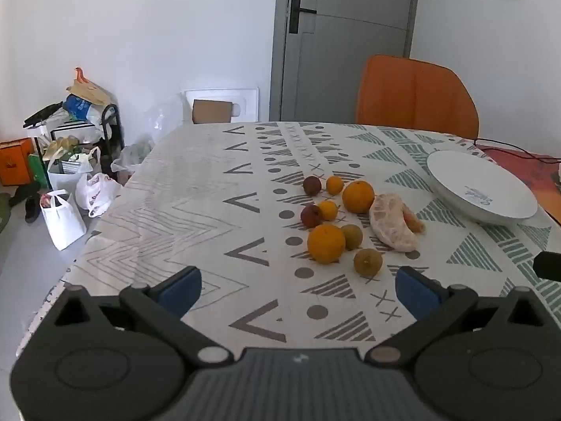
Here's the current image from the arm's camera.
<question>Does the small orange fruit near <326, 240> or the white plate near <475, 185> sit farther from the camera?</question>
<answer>The white plate.</answer>
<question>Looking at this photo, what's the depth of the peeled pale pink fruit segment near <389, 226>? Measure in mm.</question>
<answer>319 mm.</answer>
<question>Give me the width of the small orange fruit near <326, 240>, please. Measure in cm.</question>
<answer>3.7 cm.</answer>
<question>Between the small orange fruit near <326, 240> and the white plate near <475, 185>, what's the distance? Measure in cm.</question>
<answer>33.1 cm.</answer>
